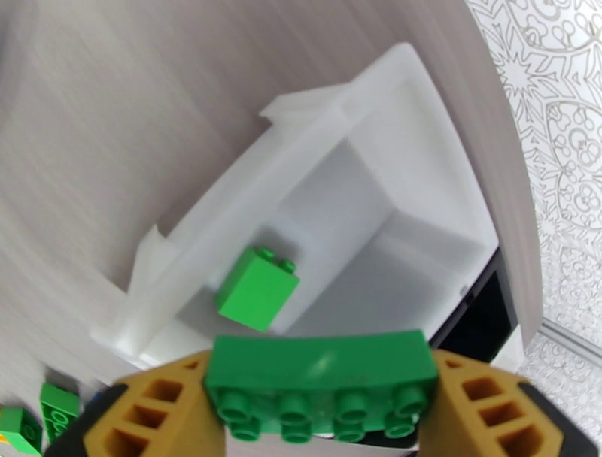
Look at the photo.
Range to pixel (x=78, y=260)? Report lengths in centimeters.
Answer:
12.8
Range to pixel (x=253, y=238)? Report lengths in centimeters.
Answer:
17.0
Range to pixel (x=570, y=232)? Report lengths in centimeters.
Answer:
32.6
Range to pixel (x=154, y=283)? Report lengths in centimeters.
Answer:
8.1
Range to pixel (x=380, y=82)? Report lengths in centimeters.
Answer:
9.2
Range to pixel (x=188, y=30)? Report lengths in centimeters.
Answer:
12.4
